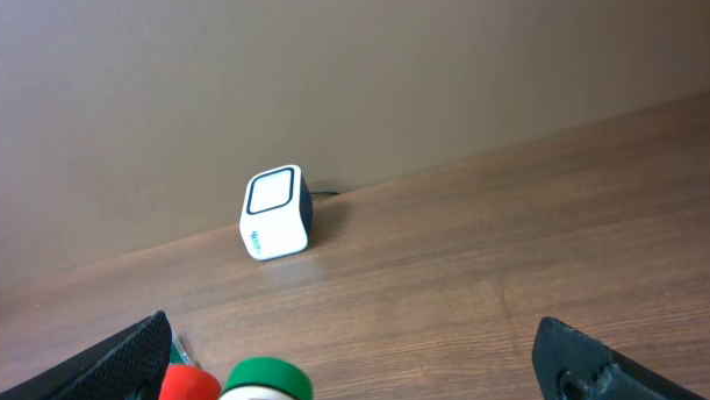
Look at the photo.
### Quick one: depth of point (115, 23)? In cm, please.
52.9 cm

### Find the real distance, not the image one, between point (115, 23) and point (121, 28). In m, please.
0.009 m

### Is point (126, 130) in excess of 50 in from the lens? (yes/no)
no

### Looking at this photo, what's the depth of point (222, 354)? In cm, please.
38.8 cm

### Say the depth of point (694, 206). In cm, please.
35.6 cm

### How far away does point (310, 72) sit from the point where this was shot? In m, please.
0.557 m

